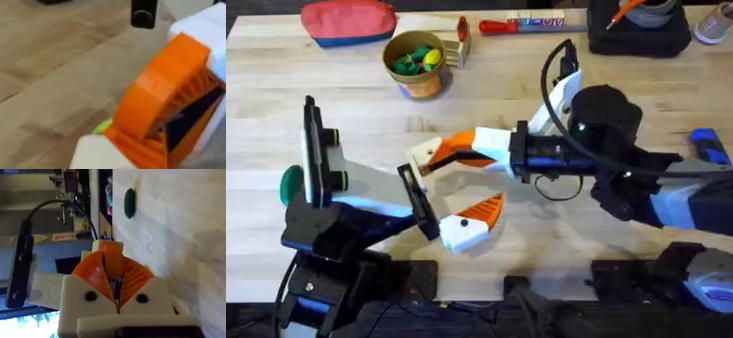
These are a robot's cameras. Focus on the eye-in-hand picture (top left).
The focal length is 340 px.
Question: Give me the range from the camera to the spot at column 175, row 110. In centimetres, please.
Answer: Roughly 15.1 cm

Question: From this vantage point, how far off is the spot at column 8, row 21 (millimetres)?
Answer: Roughly 571 mm

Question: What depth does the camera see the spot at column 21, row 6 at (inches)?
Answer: Roughly 24.4 in

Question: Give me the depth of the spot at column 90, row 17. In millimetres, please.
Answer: Roughly 629 mm

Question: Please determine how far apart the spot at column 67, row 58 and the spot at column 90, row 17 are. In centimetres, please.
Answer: Roughly 14.8 cm

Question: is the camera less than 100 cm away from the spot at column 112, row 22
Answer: Yes

